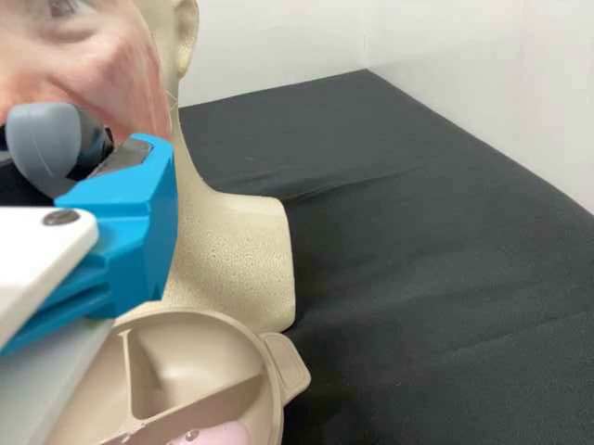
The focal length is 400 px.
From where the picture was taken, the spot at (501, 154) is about 486 millimetres away.
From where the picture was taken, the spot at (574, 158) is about 388 millimetres away.
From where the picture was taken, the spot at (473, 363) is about 272 millimetres away.
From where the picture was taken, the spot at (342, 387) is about 275 millimetres away.
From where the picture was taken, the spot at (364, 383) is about 275 millimetres away.
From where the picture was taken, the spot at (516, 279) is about 325 millimetres away.
